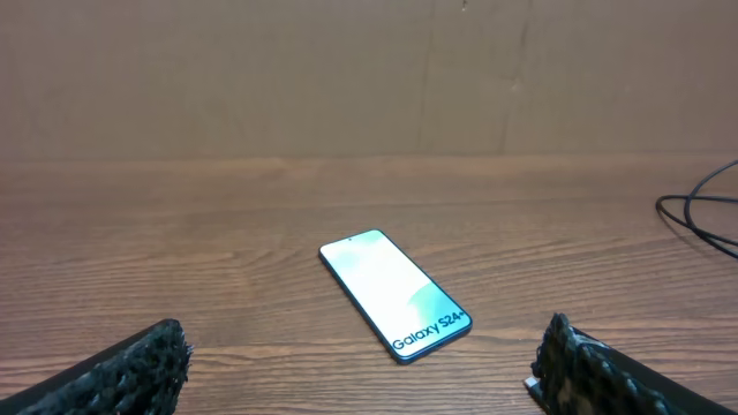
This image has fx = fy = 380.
| range to the phone near [416, 318] from gripper tips (centimeters) | 22 |
